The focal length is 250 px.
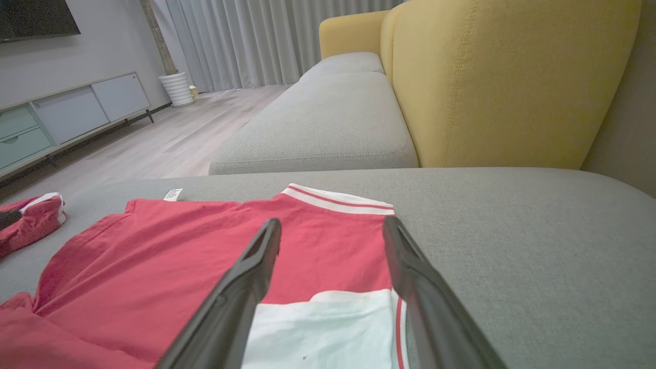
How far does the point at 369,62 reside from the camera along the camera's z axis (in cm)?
185.9

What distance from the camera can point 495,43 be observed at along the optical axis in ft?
1.32

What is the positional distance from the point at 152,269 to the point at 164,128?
2.61m

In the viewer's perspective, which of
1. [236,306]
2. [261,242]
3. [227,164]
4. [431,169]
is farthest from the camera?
[227,164]

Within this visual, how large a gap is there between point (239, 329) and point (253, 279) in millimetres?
16

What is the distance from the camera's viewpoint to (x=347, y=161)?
1.995 ft

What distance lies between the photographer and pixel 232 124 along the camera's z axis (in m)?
2.19

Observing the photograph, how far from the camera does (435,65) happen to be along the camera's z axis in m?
0.51

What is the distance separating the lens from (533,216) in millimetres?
300

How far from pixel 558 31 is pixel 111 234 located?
2.412ft

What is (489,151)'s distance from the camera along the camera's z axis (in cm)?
49.9

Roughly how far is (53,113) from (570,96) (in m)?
2.80

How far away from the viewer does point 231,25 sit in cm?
329.2

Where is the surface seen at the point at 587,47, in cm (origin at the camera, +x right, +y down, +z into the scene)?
(41.7, -25.3, 37.9)

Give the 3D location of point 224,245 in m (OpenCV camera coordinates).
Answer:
(-0.126, 0.049, 0.305)

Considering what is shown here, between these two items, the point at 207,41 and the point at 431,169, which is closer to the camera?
the point at 431,169

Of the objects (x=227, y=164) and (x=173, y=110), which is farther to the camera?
(x=173, y=110)

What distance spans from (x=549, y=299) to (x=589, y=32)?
1.459 ft

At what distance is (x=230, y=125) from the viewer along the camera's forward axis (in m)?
2.17

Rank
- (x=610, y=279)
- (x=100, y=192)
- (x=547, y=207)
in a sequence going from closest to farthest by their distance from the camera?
(x=610, y=279), (x=547, y=207), (x=100, y=192)

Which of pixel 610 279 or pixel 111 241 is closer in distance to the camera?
pixel 610 279

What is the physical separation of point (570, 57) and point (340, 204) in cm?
45.7

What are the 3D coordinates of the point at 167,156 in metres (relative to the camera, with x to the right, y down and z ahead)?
(-1.120, -0.342, 1.736)
